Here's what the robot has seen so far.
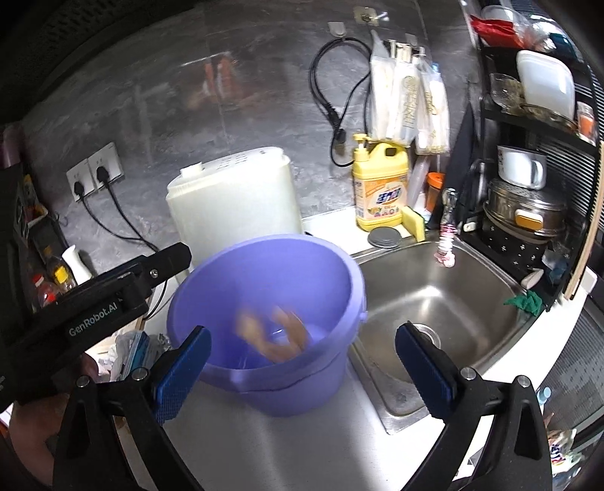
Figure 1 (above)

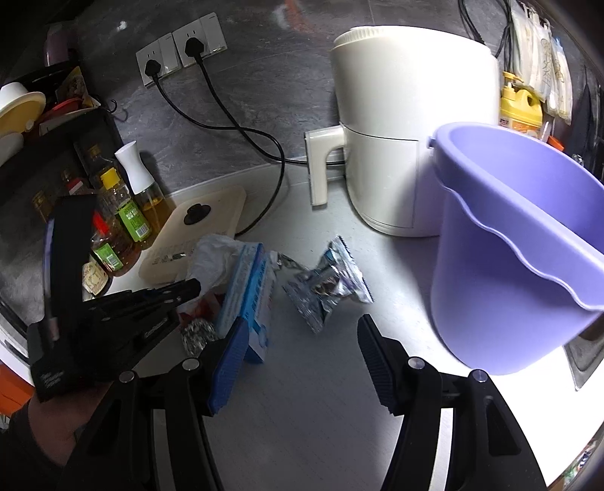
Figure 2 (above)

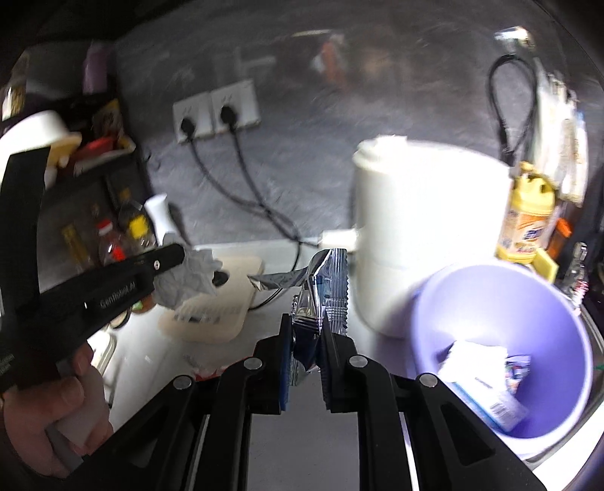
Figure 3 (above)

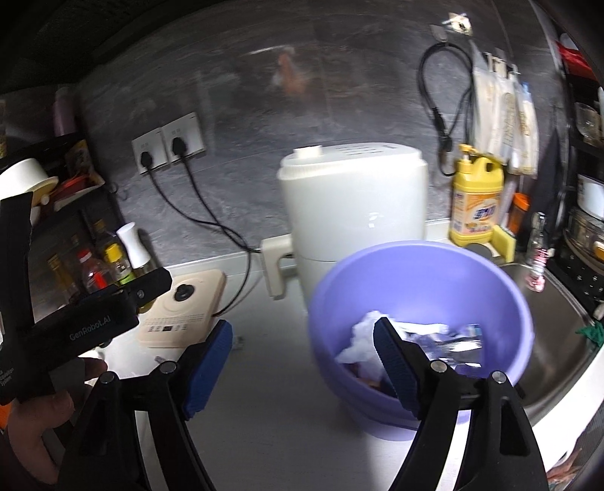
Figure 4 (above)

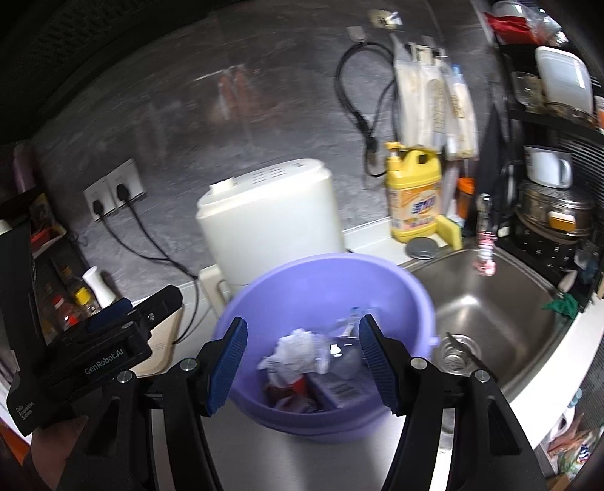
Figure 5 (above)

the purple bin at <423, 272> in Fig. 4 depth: 24 cm
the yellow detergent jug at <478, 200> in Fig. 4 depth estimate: 40 cm
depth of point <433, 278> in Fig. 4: 24 cm
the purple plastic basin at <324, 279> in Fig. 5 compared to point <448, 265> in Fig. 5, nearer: The purple plastic basin at <324, 279> in Fig. 5
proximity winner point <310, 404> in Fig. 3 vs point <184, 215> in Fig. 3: Point <310, 404> in Fig. 3
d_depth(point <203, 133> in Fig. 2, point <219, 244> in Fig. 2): 16 cm
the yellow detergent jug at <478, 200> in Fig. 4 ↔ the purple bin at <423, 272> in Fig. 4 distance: 33 cm
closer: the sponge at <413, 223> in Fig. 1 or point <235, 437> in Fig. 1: Point <235, 437> in Fig. 1
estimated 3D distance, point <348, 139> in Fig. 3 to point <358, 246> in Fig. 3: 21 cm
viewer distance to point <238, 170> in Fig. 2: 44 cm
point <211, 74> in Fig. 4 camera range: 33 cm
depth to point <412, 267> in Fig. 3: 24 cm
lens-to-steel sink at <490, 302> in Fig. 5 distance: 43 cm
